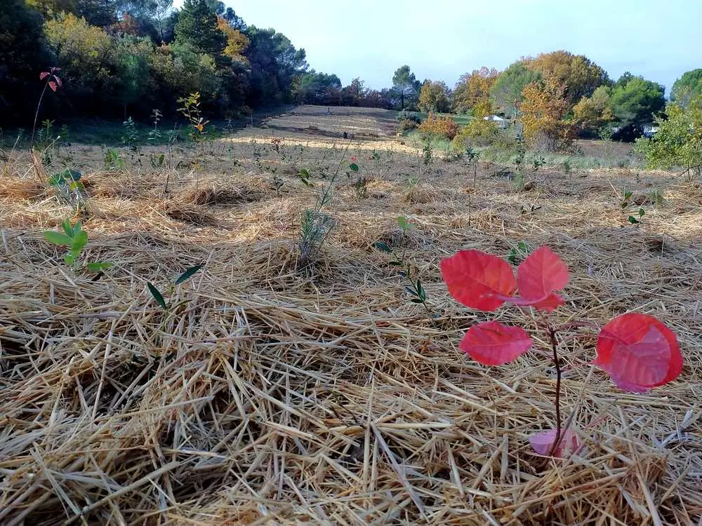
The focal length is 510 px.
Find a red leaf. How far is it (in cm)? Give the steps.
Location: (638, 352)
Edges: (599, 336), (681, 370)
Size in pixels = sqrt((681 - 599)^2 + (370 - 336)^2) = 89 px
True size: about 6.0 cm
Distance from the camera = focal length * true size / size in pixels = 510 * 6.0 / 89 = 34.4 cm
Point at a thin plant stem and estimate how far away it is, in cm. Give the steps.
Location: (557, 390)
Edges: (552, 454), (554, 329)
Size in pixels = sqrt((554 - 552)^2 + (454 - 329)^2) = 125 px
True size: about 8.6 cm
Distance from the camera = focal length * true size / size in pixels = 510 * 8.6 / 125 = 35.1 cm
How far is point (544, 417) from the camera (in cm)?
44.3
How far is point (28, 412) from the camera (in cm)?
43.7
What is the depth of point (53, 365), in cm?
47.8
